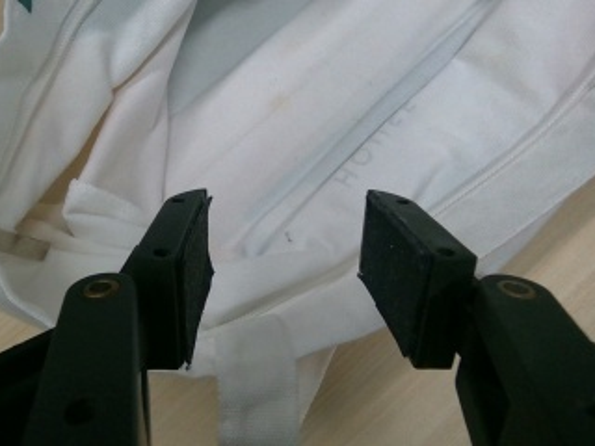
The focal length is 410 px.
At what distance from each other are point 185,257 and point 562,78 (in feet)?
0.585

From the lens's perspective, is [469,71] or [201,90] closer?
[469,71]

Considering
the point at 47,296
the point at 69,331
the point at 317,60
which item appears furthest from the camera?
the point at 317,60

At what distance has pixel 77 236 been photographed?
0.159 metres

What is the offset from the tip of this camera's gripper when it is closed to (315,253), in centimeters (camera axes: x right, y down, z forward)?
(0.7, 1.0, 4.4)

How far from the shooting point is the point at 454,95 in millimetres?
186

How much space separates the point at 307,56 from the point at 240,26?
44mm

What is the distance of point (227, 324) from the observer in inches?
5.80

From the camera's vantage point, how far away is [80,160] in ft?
0.549

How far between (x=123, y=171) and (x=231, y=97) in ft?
0.233

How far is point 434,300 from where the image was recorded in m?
0.083

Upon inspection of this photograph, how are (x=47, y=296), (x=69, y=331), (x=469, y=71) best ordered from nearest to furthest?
(x=69, y=331) < (x=47, y=296) < (x=469, y=71)

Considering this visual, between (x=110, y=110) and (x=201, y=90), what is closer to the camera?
(x=110, y=110)

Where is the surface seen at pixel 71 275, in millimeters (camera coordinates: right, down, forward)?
(-89, 21, 151)

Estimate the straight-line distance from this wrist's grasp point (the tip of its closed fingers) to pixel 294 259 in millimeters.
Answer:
44

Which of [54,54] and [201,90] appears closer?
[54,54]

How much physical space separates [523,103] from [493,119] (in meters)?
0.013

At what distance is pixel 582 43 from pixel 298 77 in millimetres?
123

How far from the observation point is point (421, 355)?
0.087m

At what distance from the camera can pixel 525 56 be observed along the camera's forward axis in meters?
0.182

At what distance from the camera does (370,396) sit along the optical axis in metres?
0.175

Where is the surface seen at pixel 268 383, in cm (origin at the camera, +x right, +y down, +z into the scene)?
(-0.9, 4.8, 12.0)

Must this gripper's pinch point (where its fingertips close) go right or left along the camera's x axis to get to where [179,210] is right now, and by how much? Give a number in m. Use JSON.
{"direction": "left", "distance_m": 0.029}

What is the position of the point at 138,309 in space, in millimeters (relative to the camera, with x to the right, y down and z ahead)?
(-28, 15, 69)

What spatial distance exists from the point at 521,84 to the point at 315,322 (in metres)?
0.136

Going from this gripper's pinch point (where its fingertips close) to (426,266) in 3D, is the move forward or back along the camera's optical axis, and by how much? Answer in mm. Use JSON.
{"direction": "back", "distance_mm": 31}

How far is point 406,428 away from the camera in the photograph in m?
0.172
